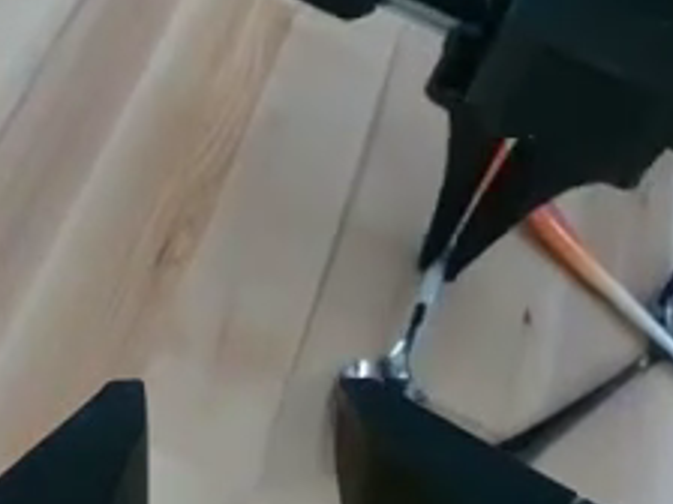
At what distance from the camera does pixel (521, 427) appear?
347 millimetres
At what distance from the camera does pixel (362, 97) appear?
396 millimetres
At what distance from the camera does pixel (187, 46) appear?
371 millimetres
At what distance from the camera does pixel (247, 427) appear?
303 millimetres
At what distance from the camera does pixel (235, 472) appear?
295 millimetres
